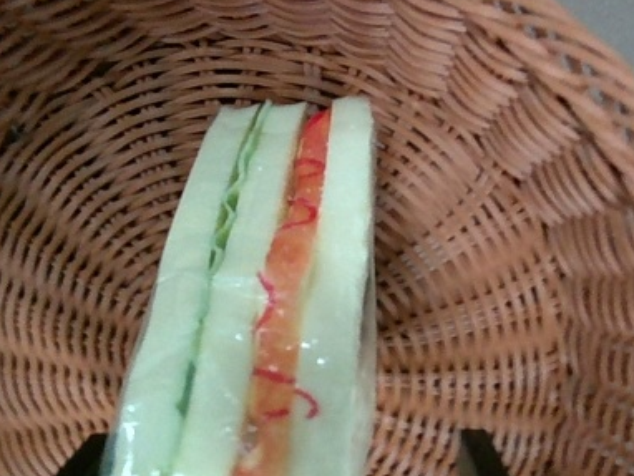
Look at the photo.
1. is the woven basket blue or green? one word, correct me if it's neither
Brown
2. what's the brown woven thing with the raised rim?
a wicker basket
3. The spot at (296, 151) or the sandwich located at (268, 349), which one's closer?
sandwich located at (268, 349)
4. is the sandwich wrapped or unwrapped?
wrapped in clear plastic
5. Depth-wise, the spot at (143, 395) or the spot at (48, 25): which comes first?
spot at (143, 395)
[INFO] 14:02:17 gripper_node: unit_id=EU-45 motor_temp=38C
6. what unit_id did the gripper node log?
The logged unit_id is EU-45.
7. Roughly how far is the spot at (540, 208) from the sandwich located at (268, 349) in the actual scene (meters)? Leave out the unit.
0.103
